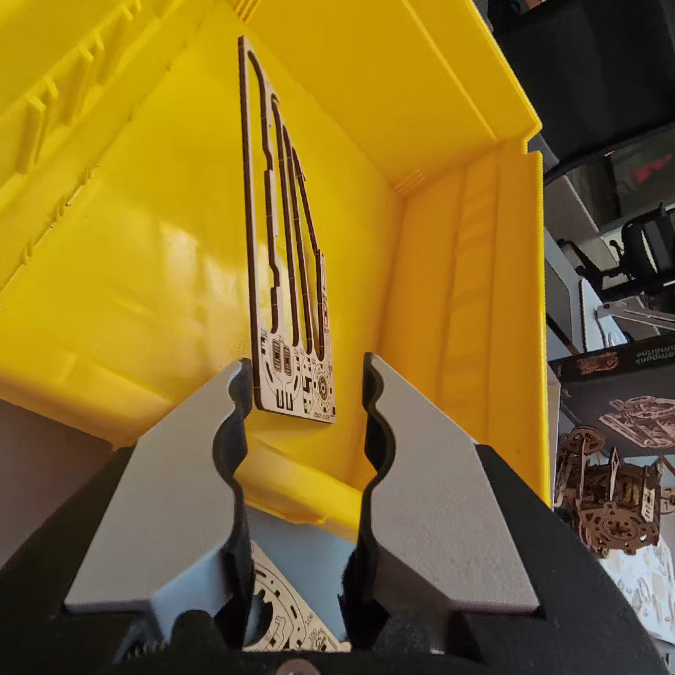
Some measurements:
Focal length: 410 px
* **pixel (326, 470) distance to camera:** 22cm.
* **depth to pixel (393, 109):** 32cm.
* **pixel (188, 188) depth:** 22cm.
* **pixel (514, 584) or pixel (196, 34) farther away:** Pixel (196, 34).
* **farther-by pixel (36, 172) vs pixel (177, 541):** 5cm.
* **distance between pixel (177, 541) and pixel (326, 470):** 16cm.
